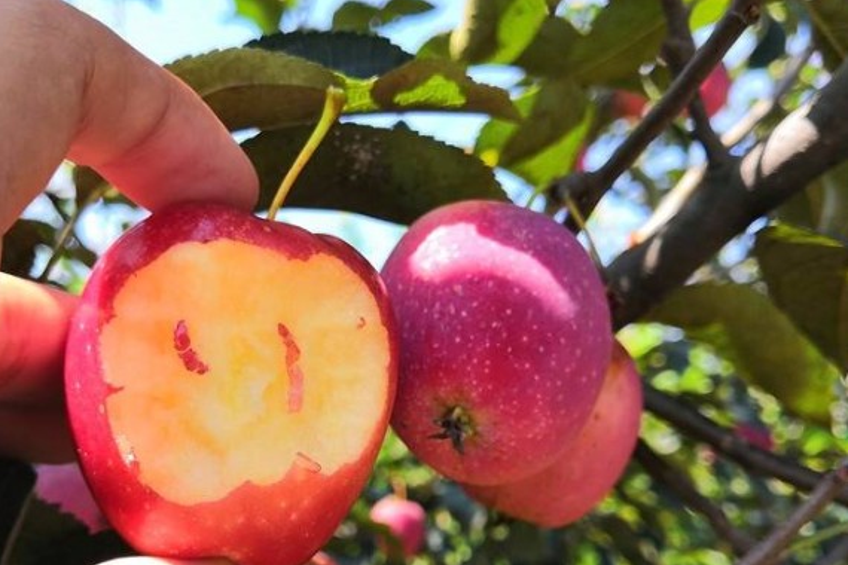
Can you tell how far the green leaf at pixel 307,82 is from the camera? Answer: 0.287 metres
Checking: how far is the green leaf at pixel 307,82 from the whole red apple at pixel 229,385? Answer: 0.054 metres
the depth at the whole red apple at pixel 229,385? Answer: 0.274 metres
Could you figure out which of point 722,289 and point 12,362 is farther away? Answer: point 722,289
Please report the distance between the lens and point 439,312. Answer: 0.295 metres
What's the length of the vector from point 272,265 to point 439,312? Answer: 0.033 metres
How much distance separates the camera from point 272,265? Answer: 0.280 metres
